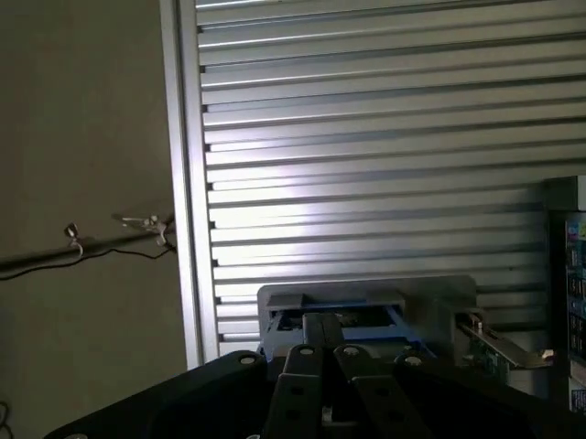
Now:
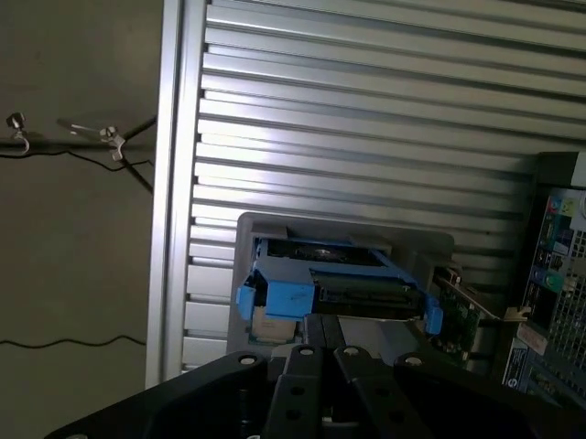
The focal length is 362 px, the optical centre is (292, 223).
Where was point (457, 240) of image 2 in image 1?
[479, 280]
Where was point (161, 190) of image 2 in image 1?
[187, 277]
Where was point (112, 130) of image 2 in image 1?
[154, 219]
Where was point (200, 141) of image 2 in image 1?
[214, 227]
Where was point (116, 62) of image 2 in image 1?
[155, 156]
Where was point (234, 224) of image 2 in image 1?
[256, 298]
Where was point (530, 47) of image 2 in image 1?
[507, 84]
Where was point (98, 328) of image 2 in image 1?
hidden
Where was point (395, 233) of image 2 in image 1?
[412, 284]
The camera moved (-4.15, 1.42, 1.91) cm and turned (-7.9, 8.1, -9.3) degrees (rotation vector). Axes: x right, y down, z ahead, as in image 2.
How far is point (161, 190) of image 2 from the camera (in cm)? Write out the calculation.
In image 1: (187, 277)
Lens distortion: small
With the camera's turn undone = (187, 277) rotated by (7.9, -8.1, 9.3) degrees = (126, 206)
Parallax in x = 126 - 161 = -35 px
Pixels from centre = 126 - 292 = -166 px
Depth = (focal length × move right - pixels from centre × move ahead) / parallax = (362 × (-4.15) - (-166) × 1.91) / (-35) = (-1502.3 - (-317.06)) / (-35) = -1185.24 / (-35) = 33.9 cm
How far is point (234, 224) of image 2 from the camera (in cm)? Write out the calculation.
In image 1: (256, 298)
Lens distortion: small
With the camera's turn undone = (256, 298) rotated by (7.9, -8.1, 9.3) degrees = (197, 237)
Parallax in x = 197 - 234 = -37 px
Pixels from centre = 197 - 292 = -95 px
Depth = (focal length × move right - pixels from centre × move ahead) / parallax = (362 × (-4.15) - (-95) × 1.91) / (-37) = (-1502.3 - (-181.45)) / (-37) = -1320.85 / (-37) = 35.7 cm
